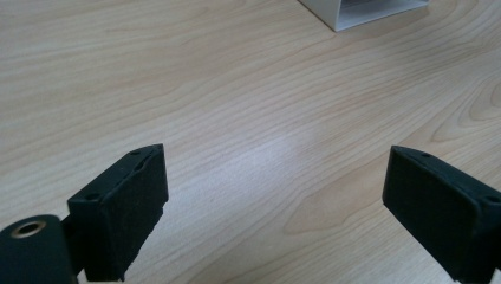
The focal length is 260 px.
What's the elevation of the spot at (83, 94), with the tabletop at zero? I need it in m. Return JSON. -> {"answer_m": 0.000}
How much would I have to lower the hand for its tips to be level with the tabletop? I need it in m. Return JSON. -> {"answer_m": 0.046}
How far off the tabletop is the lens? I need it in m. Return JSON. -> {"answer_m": 0.142}
